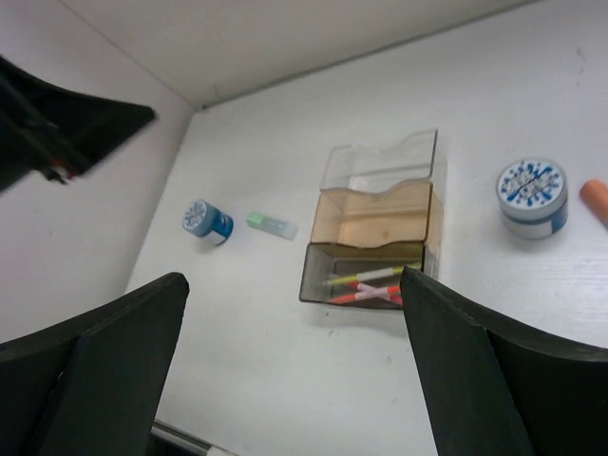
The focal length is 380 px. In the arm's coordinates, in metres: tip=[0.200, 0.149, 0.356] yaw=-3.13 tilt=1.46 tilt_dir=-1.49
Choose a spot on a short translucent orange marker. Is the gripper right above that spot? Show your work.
Short translucent orange marker: pixel (594, 192)
Going straight down, the gripper lands at: (479, 392)
Gap right in the image: about 0.165 m
Gap up in the image: about 0.177 m
Image right, in the arm's axes = (cos(yaw), sin(yaw)) = (cos(-3.13), sin(-3.13)) = (-1.000, -0.012)
Image up, in the arm's axes = (-sin(yaw), cos(yaw)) = (0.012, -1.000)
Move = gap right * image right + gap up * image up = 0.165 * (-1.000, -0.012) + 0.177 * (0.012, -1.000) = (-0.163, -0.179) m
Goal = tip + move = (0.200, 0.149) + (-0.163, -0.179) = (0.037, -0.030) m
Distance to move = sqrt((-0.163)^2 + (-0.179)^2) = 0.242 m
Lined up (within 0.02 m)? 0.242 >= 0.02, so no
